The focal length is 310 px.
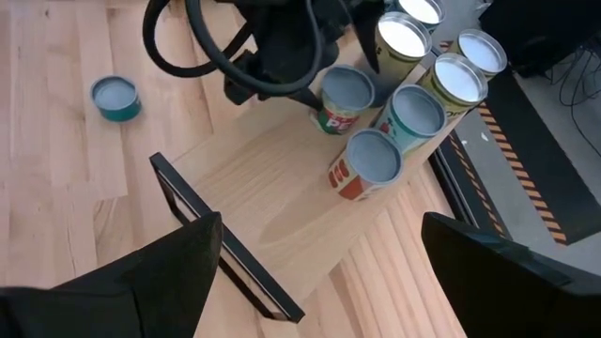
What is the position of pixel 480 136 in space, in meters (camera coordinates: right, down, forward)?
(1.118, -0.213, 1.847)

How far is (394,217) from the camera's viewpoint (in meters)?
0.528

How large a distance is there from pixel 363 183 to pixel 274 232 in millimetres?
105

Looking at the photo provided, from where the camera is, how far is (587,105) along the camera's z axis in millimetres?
2224

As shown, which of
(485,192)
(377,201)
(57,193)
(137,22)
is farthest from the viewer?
(485,192)

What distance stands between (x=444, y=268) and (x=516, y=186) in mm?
2073

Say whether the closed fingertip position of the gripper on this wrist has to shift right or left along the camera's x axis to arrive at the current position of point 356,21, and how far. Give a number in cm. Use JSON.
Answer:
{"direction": "right", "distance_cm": 4.0}

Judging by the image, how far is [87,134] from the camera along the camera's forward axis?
1.490 feet

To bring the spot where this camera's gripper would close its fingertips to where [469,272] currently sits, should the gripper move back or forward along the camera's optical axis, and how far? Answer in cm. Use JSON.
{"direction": "back", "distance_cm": 2.7}

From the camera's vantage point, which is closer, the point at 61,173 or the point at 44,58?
the point at 61,173

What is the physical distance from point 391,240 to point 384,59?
0.980 ft

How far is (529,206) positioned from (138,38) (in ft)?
6.743

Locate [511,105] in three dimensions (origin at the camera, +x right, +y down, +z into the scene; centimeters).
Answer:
(144.0, -44.3, 202.8)

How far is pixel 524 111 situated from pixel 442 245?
8.165ft

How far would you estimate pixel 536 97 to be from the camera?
6.981 feet

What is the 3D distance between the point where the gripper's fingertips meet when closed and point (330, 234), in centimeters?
22.8

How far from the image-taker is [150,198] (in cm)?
44.0

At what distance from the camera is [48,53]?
48.9cm

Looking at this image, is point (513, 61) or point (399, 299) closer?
point (399, 299)

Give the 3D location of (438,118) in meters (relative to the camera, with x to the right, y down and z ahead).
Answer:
(0.154, -0.058, 0.332)

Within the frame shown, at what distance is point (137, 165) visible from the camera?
0.454 m

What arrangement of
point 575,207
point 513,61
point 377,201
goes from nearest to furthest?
1. point 377,201
2. point 575,207
3. point 513,61

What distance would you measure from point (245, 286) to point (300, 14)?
351 mm

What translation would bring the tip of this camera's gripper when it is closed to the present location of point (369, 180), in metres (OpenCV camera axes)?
(0.061, -0.009, 0.196)

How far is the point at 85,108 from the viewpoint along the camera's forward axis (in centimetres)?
46.9

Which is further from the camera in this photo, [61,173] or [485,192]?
[485,192]

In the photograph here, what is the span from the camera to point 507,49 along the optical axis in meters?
2.153
